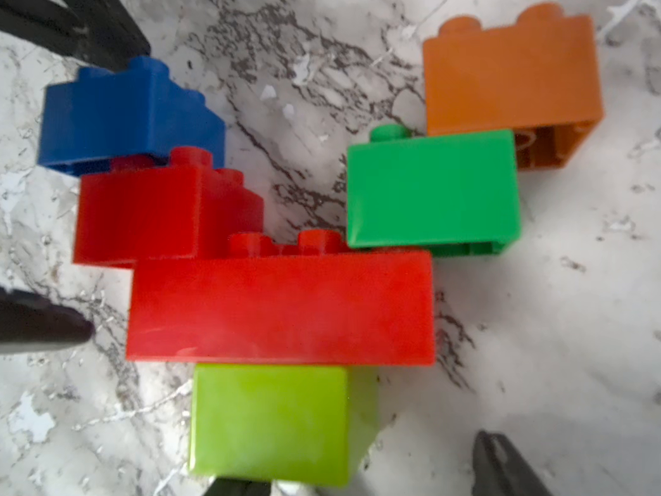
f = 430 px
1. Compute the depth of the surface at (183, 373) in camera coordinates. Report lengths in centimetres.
12.4 cm.
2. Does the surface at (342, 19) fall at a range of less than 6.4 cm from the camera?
No.
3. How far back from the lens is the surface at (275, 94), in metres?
0.125 m.
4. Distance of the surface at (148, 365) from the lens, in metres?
0.127 m.
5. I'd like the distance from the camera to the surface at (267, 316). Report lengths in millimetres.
82 mm.
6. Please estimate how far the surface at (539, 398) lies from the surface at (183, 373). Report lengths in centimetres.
9.3 cm.
